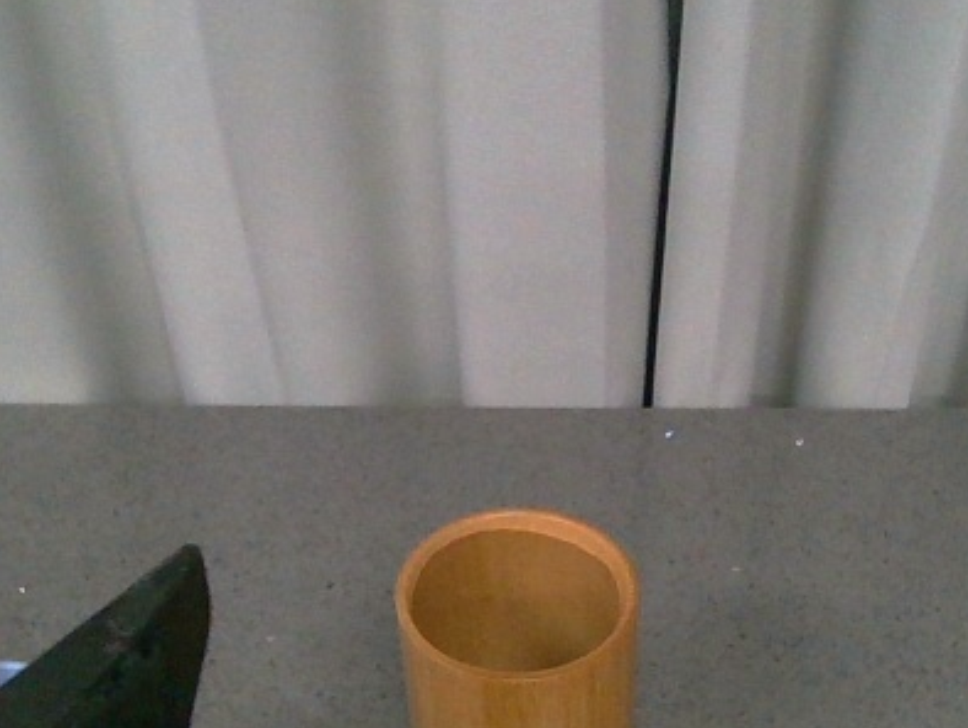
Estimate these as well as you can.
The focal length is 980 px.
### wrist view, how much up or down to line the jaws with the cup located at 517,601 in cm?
19.4 cm down relative to the gripper axis.

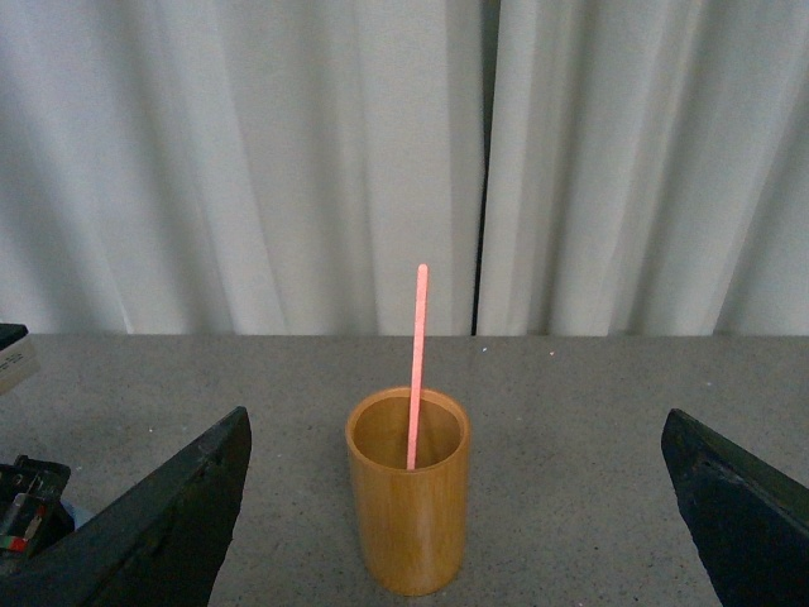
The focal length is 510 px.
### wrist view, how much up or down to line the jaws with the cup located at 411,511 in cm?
19.1 cm down relative to the gripper axis.

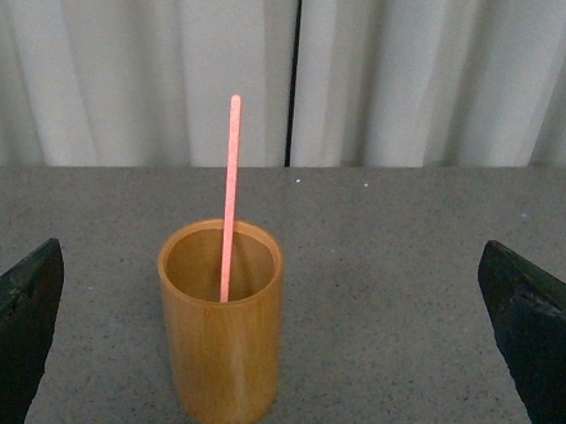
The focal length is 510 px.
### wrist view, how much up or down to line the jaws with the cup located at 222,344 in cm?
19.0 cm down relative to the gripper axis.

